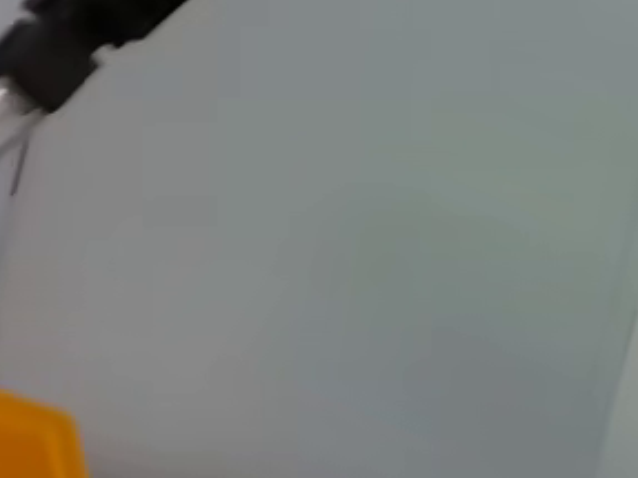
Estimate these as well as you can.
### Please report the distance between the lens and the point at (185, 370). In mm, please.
884 mm.

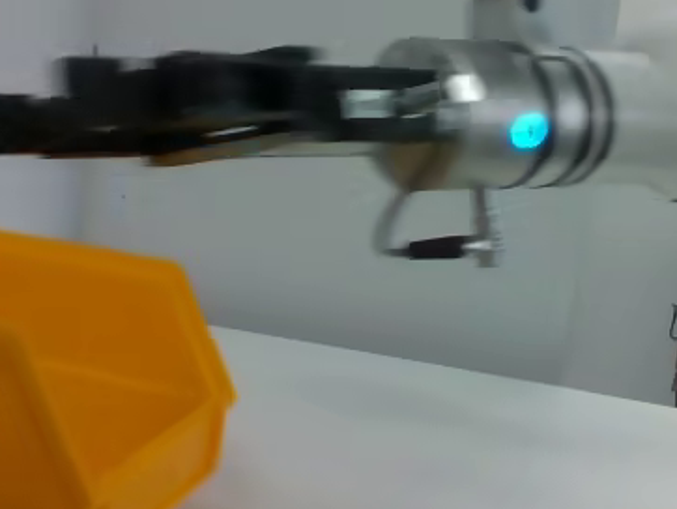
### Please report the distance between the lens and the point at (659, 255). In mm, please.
2480 mm.

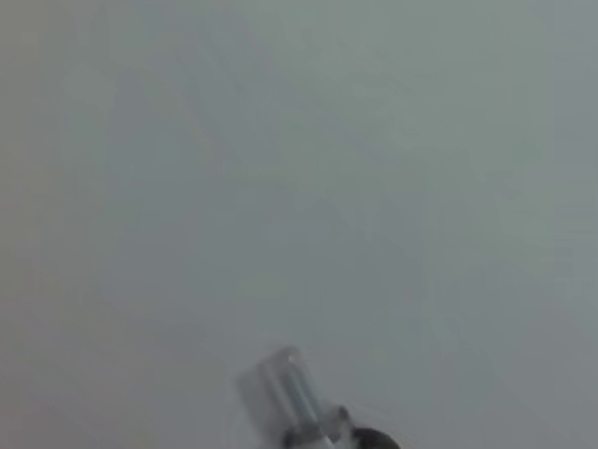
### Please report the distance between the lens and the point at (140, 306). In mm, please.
198 mm.

